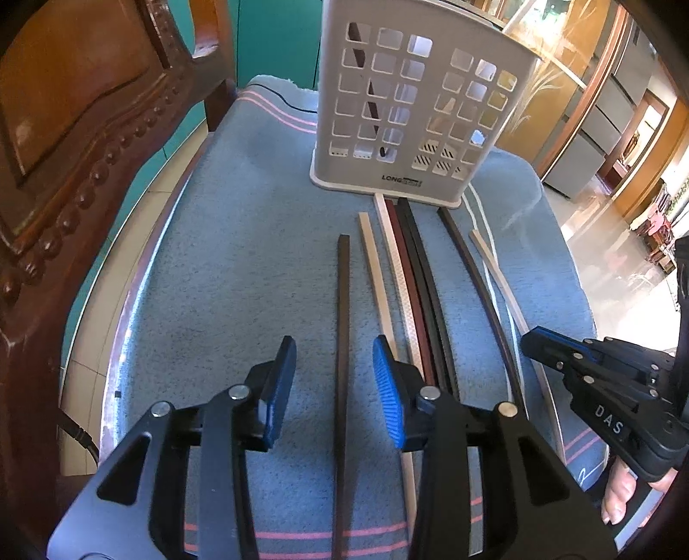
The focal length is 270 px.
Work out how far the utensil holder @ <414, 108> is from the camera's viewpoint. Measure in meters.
About 0.139 m.
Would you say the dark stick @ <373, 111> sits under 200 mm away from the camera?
yes
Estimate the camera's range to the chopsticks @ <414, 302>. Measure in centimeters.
Depth: 15.3 cm.
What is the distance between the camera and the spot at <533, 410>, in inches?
Roughly 4.9 in from the viewpoint.
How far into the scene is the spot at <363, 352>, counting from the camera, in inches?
5.4 in from the camera.
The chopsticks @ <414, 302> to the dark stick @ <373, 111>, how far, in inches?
Close to 4.9 in.
